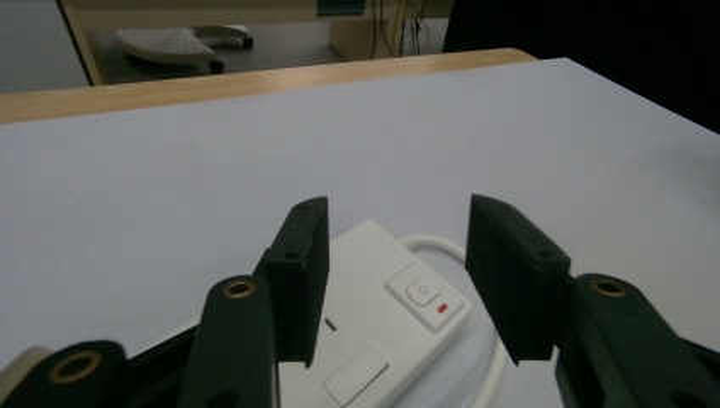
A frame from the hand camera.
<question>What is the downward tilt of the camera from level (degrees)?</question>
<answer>About 42°.</answer>
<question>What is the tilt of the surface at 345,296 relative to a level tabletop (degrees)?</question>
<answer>About 1°.</answer>
